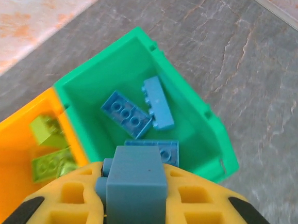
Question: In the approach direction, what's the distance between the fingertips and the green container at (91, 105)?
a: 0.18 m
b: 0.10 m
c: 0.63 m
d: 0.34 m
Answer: a: 0.18 m

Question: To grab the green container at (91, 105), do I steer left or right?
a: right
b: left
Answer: b: left

